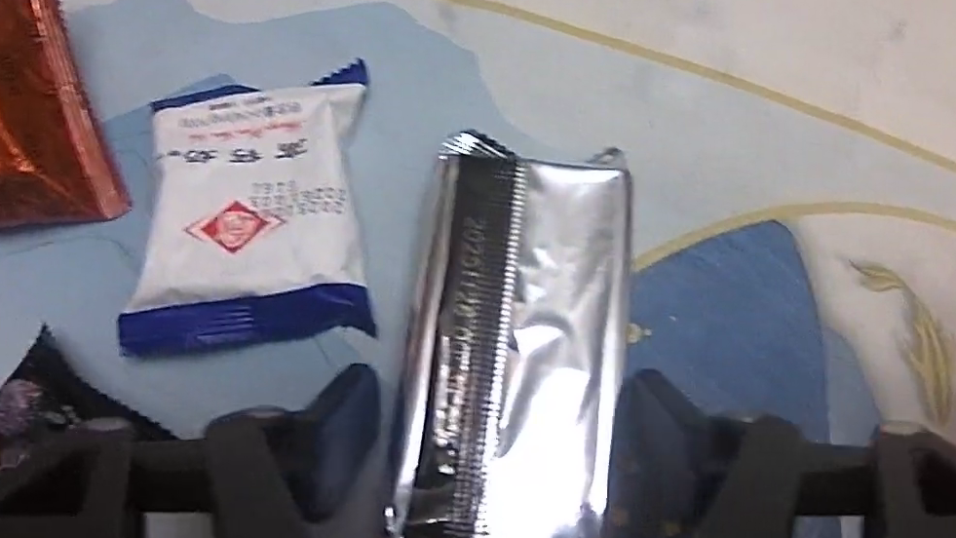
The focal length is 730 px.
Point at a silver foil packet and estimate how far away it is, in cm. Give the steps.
Location: (513, 375)
Edge pixels: (408, 352), (623, 374)
Size in pixels = sqrt((623 - 408)**2 + (374 - 352)**2) = 216 px
Physical size ~ 4.6 cm
Distance = focal length * physical size / size in pixels = 730 * 4.6 / 216 = 15.5 cm
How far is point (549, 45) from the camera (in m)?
0.215
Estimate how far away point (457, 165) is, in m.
0.171
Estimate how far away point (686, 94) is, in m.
0.209
